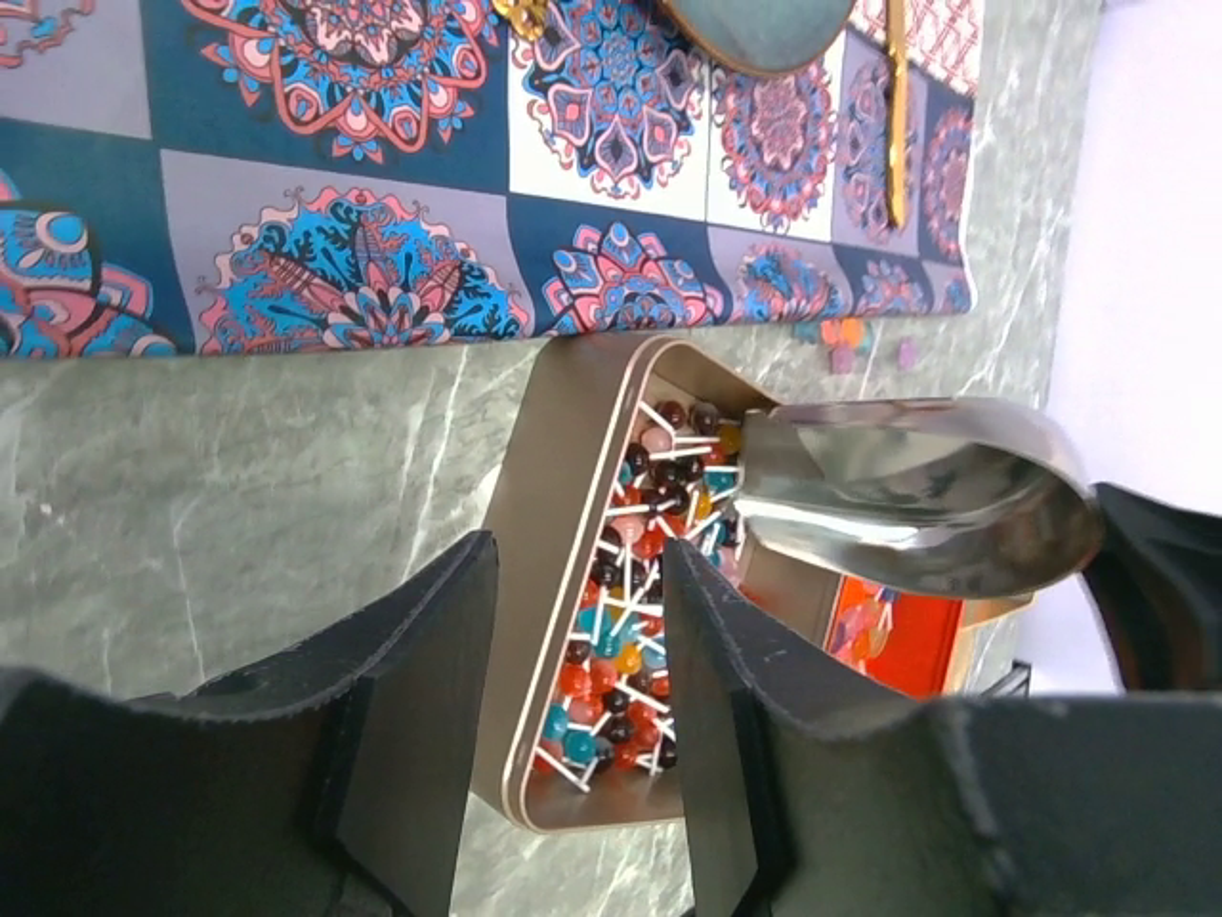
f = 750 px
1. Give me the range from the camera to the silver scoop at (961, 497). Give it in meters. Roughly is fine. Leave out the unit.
0.31
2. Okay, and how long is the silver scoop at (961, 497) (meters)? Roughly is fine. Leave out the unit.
0.15
